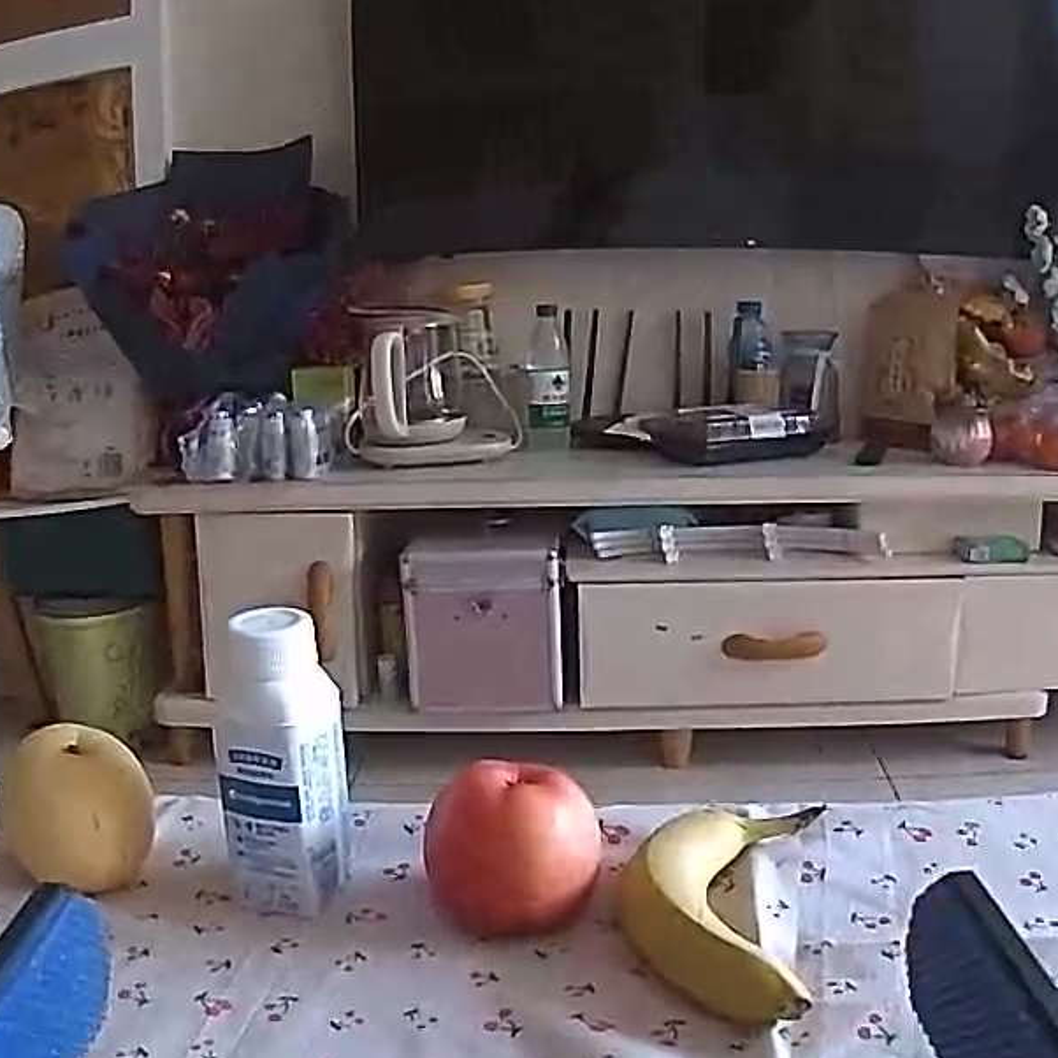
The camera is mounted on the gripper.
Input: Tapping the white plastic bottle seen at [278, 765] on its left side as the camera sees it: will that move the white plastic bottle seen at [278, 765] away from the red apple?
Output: no
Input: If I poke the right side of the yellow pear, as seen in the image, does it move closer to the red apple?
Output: no
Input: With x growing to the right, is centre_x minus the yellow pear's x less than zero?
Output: no
